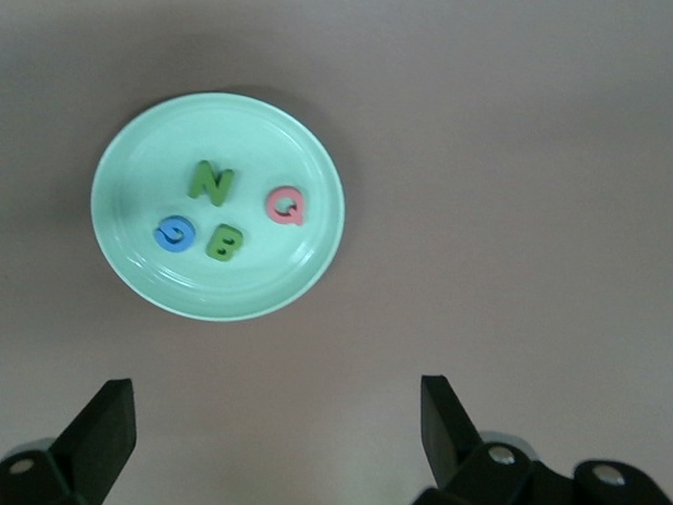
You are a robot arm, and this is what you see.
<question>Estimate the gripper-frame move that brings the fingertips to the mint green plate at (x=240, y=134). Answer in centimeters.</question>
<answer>4.1 left, 9.2 up, 23.3 forward</answer>
